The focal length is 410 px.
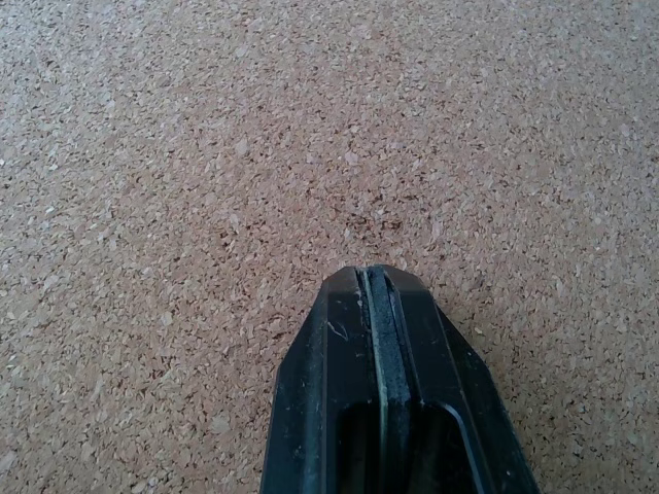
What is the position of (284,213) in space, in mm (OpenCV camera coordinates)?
(-12, -10, 114)

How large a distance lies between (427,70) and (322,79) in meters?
0.035

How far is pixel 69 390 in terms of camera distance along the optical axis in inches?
3.75

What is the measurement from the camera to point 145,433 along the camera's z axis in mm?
92

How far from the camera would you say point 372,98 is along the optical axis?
12.9 cm

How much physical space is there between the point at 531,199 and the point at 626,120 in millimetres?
47

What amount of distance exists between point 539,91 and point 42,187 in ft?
0.511

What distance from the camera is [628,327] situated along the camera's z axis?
104mm

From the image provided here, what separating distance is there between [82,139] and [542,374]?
14.4 cm

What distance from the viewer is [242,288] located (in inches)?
4.15

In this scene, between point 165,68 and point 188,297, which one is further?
point 165,68

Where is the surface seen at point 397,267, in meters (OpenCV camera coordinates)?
(0.018, 0.005, 0.109)

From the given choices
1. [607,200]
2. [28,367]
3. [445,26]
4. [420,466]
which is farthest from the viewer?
[445,26]

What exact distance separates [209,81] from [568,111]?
0.116 m

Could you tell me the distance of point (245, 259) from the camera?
0.108 metres

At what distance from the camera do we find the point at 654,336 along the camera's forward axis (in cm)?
10.3

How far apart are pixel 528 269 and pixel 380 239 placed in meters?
0.041

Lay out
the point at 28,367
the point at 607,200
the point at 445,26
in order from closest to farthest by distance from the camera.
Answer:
the point at 28,367 → the point at 607,200 → the point at 445,26

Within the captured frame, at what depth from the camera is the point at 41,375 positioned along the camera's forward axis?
0.096m

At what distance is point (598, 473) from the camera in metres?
0.092

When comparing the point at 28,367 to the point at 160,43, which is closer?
the point at 28,367

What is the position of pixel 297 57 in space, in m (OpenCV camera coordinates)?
(-0.011, -0.064, 0.135)
